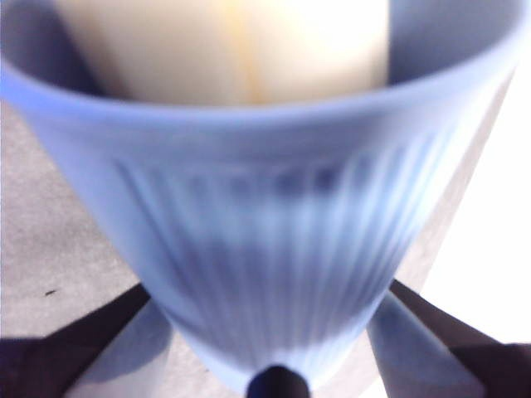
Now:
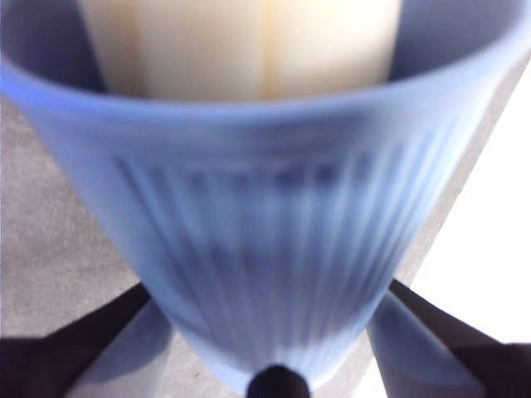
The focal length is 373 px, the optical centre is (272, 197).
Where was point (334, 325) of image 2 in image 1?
moved
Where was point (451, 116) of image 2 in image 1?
moved
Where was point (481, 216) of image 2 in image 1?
[511, 165]
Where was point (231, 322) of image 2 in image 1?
moved
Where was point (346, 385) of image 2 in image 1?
hidden
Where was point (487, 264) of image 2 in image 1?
[521, 215]
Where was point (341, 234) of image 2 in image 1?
moved
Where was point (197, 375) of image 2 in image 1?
hidden
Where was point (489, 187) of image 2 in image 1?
[518, 133]
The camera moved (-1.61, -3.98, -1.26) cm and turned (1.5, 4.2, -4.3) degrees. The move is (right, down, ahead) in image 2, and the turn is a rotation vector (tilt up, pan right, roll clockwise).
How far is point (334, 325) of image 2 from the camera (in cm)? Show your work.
Same point in image 1: it moved, so can't triangulate
Depth ≈ 8.6 cm
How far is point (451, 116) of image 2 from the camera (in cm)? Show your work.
Same point in image 1: it moved, so can't triangulate
Depth ≈ 6.0 cm
